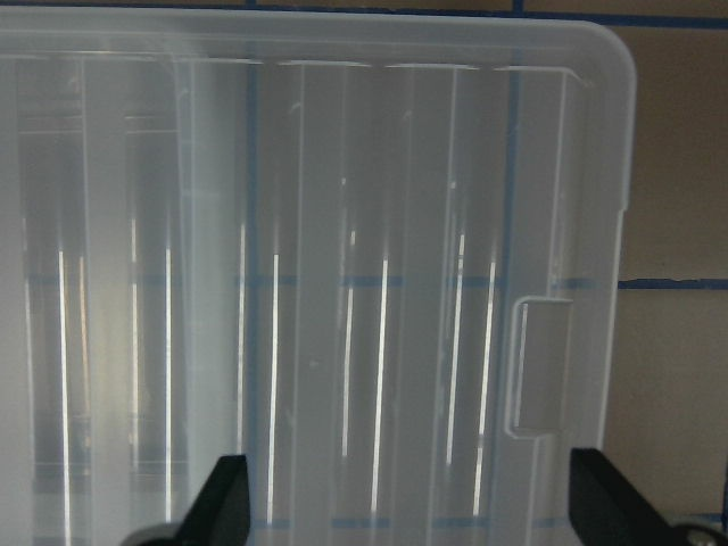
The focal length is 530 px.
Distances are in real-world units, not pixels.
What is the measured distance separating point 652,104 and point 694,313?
0.203m

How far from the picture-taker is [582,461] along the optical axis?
0.137m

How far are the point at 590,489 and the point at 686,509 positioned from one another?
0.517 m

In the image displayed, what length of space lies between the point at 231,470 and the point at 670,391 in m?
0.509

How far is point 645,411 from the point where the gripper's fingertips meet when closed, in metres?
0.450

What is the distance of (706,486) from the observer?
20.86 inches

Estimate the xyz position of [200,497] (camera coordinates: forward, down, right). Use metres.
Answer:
(0.122, 0.052, -0.038)

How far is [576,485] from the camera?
0.467 ft

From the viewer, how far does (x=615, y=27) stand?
1.559 ft

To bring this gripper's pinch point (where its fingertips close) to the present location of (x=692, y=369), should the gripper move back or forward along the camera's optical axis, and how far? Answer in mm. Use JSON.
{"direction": "forward", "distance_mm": 355}

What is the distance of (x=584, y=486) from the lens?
135mm

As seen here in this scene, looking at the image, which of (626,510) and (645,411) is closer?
(626,510)

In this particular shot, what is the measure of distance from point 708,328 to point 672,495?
173mm

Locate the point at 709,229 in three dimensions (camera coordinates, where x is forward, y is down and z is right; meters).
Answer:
(0.499, -0.042, 0.325)

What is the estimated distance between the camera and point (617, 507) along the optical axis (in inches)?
4.60

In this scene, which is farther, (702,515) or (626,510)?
(702,515)

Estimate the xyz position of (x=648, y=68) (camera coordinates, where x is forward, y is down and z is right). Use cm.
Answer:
(48.0, -18.6, 25.7)

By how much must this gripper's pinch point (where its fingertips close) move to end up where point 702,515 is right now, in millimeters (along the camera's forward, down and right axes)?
(373, 189, 330)

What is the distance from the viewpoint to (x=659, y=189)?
49.3cm

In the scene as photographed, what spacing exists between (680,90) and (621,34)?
0.075 metres

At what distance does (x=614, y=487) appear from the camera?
0.403 ft

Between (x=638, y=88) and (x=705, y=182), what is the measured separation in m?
0.110

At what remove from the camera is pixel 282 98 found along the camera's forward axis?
0.470m
